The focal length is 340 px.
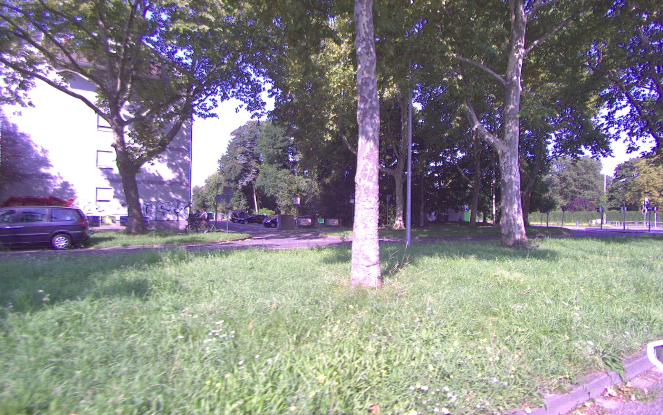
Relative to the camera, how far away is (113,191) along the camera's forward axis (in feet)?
87.1

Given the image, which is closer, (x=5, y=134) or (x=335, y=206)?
(x=5, y=134)

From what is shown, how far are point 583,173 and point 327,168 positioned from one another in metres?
71.0

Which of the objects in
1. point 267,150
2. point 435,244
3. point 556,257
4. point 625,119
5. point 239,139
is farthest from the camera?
point 239,139

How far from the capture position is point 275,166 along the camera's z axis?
51.5 m

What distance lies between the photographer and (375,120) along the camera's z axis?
500 cm

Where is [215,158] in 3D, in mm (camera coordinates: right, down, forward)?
(-24103, -10012, 69000)

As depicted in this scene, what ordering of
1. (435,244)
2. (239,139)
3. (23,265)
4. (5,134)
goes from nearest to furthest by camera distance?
(23,265), (435,244), (5,134), (239,139)

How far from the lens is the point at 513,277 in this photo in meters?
5.49

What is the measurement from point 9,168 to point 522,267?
2933 centimetres

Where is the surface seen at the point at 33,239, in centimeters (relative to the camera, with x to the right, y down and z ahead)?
(-1218, 113, 1377)

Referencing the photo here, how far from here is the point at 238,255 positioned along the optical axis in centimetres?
735

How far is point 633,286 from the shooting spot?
206 inches

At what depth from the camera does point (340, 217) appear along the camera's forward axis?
36.8 metres

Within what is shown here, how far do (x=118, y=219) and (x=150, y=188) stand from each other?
5.81m

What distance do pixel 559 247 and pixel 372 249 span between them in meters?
9.67

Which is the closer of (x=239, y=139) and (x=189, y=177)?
(x=189, y=177)

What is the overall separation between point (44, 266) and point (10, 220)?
11183mm

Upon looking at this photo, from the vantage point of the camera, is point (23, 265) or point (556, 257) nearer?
point (23, 265)

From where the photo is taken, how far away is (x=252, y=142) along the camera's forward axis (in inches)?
2589

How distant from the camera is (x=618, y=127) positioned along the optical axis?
1119 inches

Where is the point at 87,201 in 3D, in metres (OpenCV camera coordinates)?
(-18.72, -0.64, 25.84)

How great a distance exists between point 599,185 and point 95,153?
96735mm
